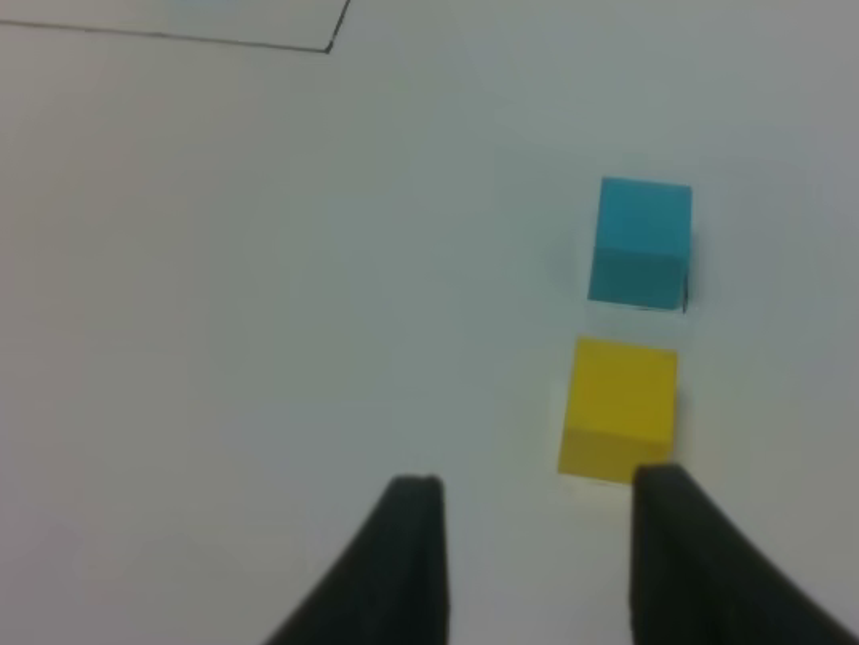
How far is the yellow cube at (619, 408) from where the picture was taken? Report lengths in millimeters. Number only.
363
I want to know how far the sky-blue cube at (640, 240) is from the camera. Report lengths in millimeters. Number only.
411
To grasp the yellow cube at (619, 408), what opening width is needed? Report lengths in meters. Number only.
0.040
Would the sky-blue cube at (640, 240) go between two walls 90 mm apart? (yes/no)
Yes
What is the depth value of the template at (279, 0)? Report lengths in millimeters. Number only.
587
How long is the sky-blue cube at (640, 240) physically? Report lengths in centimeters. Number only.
5.7
